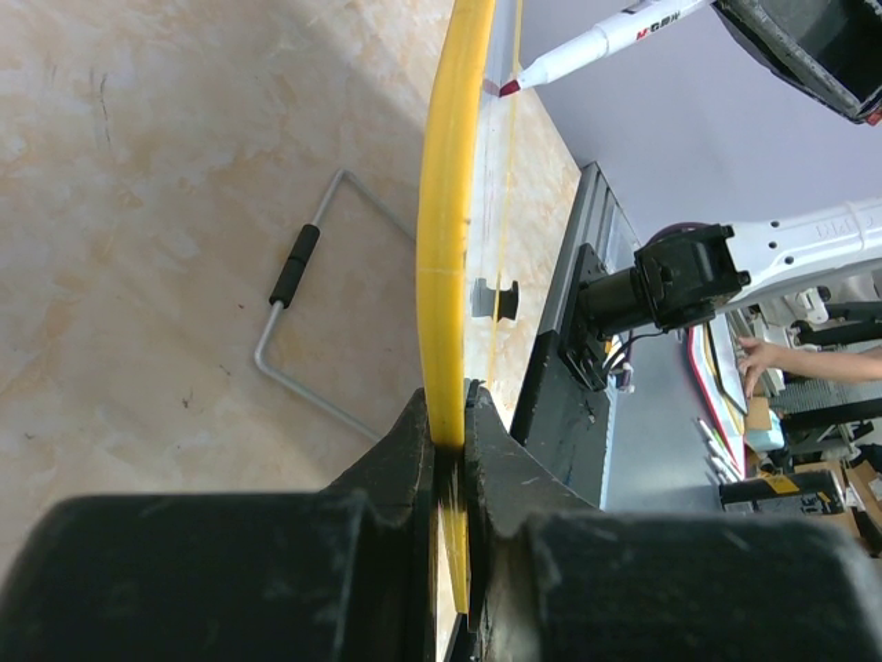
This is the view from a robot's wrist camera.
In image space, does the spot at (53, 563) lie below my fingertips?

Yes.

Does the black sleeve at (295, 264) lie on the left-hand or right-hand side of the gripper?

Should be left.

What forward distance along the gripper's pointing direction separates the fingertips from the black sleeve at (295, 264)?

5.0 inches more.

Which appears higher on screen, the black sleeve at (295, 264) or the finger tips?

The black sleeve at (295, 264) is higher in the image.

